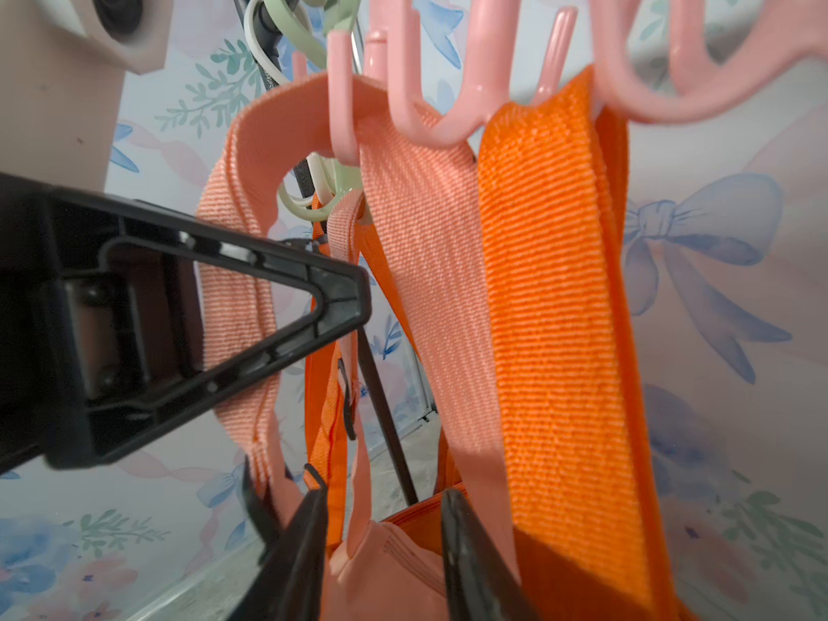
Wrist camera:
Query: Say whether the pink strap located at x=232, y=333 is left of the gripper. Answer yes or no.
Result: Yes
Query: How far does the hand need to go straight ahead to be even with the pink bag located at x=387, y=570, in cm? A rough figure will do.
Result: 10cm or so.
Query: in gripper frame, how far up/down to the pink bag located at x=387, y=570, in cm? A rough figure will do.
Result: It's 22cm down.
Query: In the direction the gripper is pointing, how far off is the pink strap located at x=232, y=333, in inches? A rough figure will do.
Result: Approx. 1in.
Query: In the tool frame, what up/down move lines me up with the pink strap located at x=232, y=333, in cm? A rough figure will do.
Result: It's 4cm up.
